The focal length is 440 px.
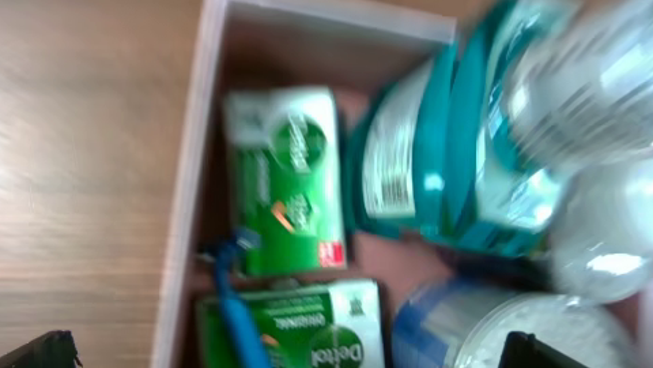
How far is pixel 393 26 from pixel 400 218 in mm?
70

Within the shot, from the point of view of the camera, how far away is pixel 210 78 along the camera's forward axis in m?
0.146

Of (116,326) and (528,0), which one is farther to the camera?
(116,326)

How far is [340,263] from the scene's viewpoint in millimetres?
217

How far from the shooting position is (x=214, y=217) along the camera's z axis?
22.1 centimetres

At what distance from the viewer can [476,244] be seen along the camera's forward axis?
13.4 cm

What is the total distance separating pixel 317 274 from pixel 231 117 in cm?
8.9

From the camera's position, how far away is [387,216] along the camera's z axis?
179 millimetres

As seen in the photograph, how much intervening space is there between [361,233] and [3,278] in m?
0.185

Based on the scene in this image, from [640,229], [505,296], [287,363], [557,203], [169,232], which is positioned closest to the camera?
[557,203]

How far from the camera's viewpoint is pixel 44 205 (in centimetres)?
21.1

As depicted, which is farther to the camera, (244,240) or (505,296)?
(244,240)

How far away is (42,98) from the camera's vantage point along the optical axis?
8.46 inches

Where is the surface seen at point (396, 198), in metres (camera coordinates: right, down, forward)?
(0.026, 0.005, 0.168)

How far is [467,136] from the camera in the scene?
0.407ft

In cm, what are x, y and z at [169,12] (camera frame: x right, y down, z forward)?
(-8.4, -9.2, 23.3)

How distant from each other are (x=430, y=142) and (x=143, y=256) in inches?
6.20

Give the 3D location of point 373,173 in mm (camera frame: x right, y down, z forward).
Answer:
(20, -4, 193)

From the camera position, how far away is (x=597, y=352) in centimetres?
18.1

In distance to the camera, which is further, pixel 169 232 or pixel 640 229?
pixel 169 232

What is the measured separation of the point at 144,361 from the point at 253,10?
178 mm

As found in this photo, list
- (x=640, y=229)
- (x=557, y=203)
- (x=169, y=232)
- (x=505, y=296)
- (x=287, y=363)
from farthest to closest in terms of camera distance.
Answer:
(x=169, y=232) > (x=287, y=363) > (x=505, y=296) > (x=640, y=229) > (x=557, y=203)
